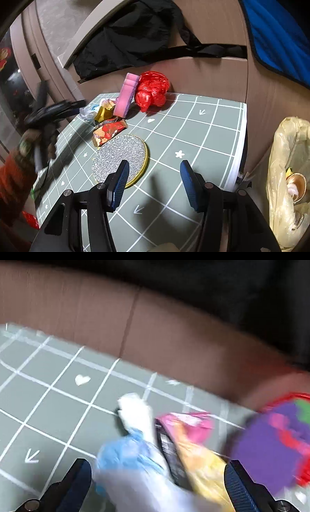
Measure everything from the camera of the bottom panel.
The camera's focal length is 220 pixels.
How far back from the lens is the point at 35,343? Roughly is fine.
23 centimeters

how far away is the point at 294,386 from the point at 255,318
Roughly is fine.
12 centimeters

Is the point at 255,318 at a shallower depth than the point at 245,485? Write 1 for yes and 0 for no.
0

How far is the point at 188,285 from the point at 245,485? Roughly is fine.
17 centimeters

